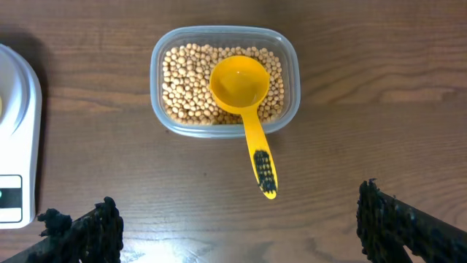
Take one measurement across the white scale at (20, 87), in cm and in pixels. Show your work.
Actual size ≈ 20.1 cm
Edge pixels: (20, 56), (20, 226)
Apparent size = 226 − 56 = 170 px
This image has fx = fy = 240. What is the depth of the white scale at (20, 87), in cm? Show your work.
Depth = focal length × actual size ÷ apparent size = 240 × 20.1 ÷ 170 = 28.4 cm
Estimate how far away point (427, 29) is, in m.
0.37
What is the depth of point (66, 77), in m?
0.31
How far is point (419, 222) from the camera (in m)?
0.06
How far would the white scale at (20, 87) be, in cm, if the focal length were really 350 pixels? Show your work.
Depth = focal length × actual size ÷ apparent size = 350 × 20.1 ÷ 170 = 41.4 cm
